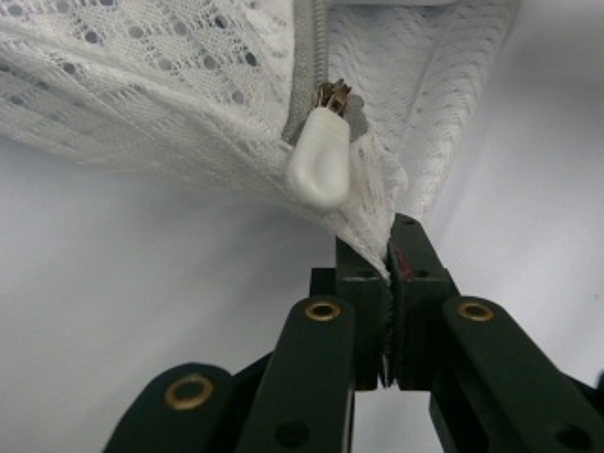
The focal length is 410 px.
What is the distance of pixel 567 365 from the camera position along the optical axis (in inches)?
5.02

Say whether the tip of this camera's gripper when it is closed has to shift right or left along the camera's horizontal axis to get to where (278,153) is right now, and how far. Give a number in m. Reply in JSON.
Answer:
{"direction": "left", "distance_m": 0.023}

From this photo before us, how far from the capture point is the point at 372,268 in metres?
0.080

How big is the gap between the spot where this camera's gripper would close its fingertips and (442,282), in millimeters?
41

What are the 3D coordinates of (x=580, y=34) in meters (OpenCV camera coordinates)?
(0.123, -0.085, 0.171)

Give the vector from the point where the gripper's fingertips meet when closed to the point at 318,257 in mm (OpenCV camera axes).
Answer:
(-14, 2, 11)

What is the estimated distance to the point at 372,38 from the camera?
0.150 metres

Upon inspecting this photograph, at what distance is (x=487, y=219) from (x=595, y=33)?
0.111m

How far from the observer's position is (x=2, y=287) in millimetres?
126

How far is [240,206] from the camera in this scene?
139 millimetres

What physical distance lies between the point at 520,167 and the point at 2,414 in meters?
0.182

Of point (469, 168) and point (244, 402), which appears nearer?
point (244, 402)

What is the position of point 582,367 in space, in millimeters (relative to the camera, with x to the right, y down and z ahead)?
(93, 47, 128)

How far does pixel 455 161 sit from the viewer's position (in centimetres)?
14.8

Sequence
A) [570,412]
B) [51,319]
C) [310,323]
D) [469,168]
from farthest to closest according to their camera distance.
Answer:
[469,168], [51,319], [310,323], [570,412]

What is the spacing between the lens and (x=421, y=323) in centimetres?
7.3

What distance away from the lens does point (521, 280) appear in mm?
135

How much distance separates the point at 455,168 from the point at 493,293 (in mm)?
47

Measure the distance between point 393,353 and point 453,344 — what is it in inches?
0.70

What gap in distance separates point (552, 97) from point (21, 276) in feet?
0.657

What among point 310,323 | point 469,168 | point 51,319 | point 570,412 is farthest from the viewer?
point 469,168

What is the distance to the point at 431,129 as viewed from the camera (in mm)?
132

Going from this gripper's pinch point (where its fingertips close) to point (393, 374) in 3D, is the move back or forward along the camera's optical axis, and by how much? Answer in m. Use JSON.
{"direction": "back", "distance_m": 0.033}

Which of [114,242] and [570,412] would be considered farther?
[114,242]

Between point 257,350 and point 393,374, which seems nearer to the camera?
point 393,374

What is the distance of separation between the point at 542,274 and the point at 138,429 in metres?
0.134

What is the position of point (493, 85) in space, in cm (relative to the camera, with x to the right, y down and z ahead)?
(7.7, -5.7, 15.9)
